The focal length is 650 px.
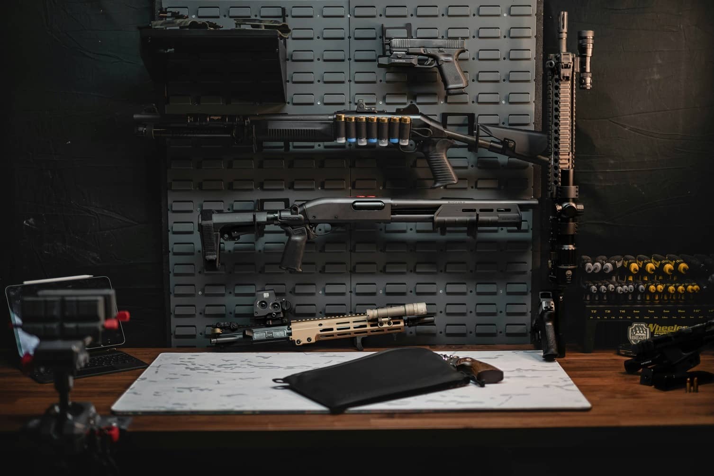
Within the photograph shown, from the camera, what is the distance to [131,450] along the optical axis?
6.86ft

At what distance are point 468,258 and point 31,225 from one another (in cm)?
197

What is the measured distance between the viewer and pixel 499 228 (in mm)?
2920

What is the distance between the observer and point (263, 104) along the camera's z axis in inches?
111

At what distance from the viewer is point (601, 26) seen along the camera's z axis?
2893mm

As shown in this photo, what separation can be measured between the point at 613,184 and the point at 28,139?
264 cm

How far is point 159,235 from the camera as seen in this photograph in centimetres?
294

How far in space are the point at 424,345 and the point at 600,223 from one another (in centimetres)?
98

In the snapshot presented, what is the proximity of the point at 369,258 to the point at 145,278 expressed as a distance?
103 cm

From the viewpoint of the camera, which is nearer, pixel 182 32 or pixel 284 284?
pixel 182 32

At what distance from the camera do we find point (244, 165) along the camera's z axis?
2.85 metres

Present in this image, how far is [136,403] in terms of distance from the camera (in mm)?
2191

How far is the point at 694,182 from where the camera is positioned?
298 cm

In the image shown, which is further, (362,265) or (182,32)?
(362,265)

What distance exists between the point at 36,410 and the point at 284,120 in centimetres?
142

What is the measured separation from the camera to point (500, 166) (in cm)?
289

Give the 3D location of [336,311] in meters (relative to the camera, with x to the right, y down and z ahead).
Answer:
(-0.09, 0.33, 2.93)

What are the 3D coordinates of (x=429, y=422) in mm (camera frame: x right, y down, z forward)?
(231, 584, 2053)

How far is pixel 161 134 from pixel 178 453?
4.18ft

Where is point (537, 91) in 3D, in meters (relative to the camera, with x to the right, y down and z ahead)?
(0.80, -0.65, 2.88)
